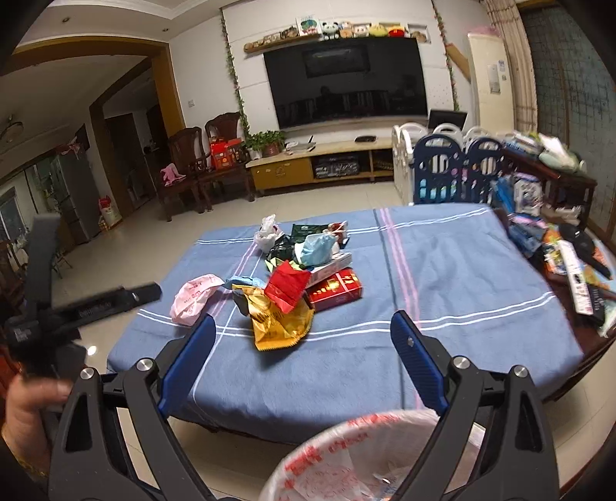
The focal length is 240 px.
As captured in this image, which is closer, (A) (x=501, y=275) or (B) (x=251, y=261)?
(A) (x=501, y=275)

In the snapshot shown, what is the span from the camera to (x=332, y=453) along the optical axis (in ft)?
0.668

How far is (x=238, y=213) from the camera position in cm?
223.8

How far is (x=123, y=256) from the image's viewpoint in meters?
2.031

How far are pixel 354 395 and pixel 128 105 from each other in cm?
533.0

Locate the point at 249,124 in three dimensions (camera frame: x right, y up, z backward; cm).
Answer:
(-65.2, 146.1, -243.2)

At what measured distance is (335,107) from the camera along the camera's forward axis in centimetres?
219.8

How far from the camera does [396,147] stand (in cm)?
171.0

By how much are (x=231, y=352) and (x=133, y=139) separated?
5.157m

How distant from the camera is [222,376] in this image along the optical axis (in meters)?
0.299

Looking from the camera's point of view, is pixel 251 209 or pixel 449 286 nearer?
pixel 449 286

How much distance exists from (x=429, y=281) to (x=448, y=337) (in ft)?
0.394

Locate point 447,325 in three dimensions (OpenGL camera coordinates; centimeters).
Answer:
(21.4, -11.3, -29.7)

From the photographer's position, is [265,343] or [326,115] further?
[326,115]

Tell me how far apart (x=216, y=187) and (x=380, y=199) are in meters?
1.984

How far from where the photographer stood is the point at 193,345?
94mm

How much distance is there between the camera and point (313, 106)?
2.222m
